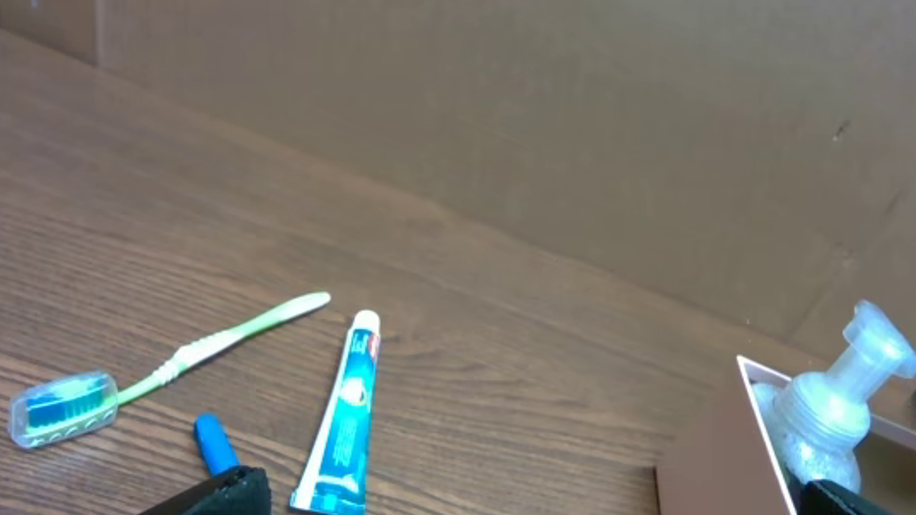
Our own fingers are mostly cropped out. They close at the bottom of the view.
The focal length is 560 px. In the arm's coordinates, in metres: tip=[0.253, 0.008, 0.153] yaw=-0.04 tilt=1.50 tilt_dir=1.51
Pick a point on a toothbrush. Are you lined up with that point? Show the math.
Toothbrush: pixel (63, 408)
Where the gripper would land, going straight down: below the picture
Offset right in the picture ≈ -0.152 m
Offset up in the picture ≈ 0.113 m
Picture right, in the arm's axes = (cos(yaw), sin(yaw)) = (cos(-0.04), sin(-0.04)) = (0.999, -0.040)
Picture up, in the arm's axes = (-sin(yaw), cos(yaw)) = (0.040, 0.999)
Move = offset right * picture right + offset up * picture up = -0.152 * (0.999, -0.040) + 0.113 * (0.040, 0.999) = (-0.147, 0.119) m
New position = tip + move = (0.253, 0.008) + (-0.147, 0.119) = (0.106, 0.127) m
Length of the move = sqrt((-0.147)^2 + 0.119^2) = 0.189 m
Lined up (within 0.02 m)? 0.189 >= 0.02, so no
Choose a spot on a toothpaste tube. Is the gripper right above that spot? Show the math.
Toothpaste tube: pixel (330, 493)
Where the gripper would land, going straight down: below the picture
Offset right in the picture ≈ -0.035 m
Offset up in the picture ≈ 0.113 m
Picture right, in the arm's axes = (cos(yaw), sin(yaw)) = (cos(-0.04), sin(-0.04)) = (0.999, -0.040)
Picture up, in the arm's axes = (-sin(yaw), cos(yaw)) = (0.040, 0.999)
Move = offset right * picture right + offset up * picture up = -0.035 * (0.999, -0.040) + 0.113 * (0.040, 0.999) = (-0.030, 0.114) m
New position = tip + move = (0.253, 0.008) + (-0.030, 0.114) = (0.223, 0.122) m
Length of the move = sqrt((-0.030)^2 + 0.114^2) = 0.118 m
Lined up (within 0.02 m)? 0.118 >= 0.02, so no
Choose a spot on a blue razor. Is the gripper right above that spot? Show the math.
Blue razor: pixel (212, 439)
Where the gripper would land, going straight down: below the picture
Offset right in the picture ≈ -0.093 m
Offset up in the picture ≈ 0.121 m
Picture right, in the arm's axes = (cos(yaw), sin(yaw)) = (cos(-0.04), sin(-0.04)) = (0.999, -0.040)
Picture up, in the arm's axes = (-sin(yaw), cos(yaw)) = (0.040, 0.999)
Move = offset right * picture right + offset up * picture up = -0.093 * (0.999, -0.040) + 0.121 * (0.040, 0.999) = (-0.088, 0.125) m
New position = tip + move = (0.253, 0.008) + (-0.088, 0.125) = (0.165, 0.133) m
Length of the move = sqrt((-0.088)^2 + 0.125^2) = 0.153 m
Lined up (within 0.02 m)? 0.153 >= 0.02, so no
